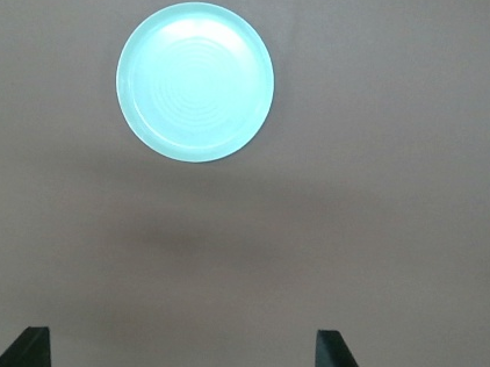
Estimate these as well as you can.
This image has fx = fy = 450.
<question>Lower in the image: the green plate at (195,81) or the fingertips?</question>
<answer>the fingertips</answer>
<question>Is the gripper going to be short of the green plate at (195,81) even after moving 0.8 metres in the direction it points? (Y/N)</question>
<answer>N</answer>
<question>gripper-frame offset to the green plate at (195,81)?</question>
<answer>left: 0.011 metres, up: 0.133 metres, forward: 0.389 metres</answer>
